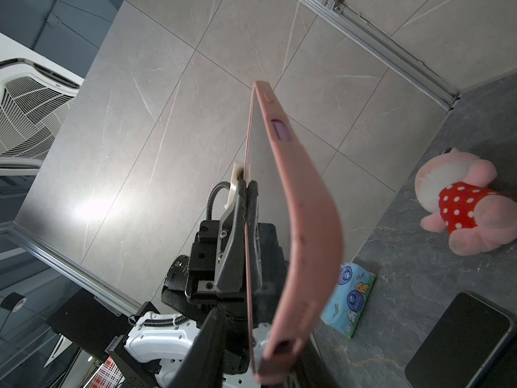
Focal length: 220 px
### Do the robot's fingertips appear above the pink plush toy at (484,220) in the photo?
No.

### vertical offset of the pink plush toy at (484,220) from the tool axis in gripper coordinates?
Move the gripper 68 millimeters down.

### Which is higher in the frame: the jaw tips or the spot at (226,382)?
The jaw tips are higher in the frame.

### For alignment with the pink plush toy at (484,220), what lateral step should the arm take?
Around 301 millimeters right.

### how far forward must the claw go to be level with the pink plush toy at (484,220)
Close to 181 millimeters.

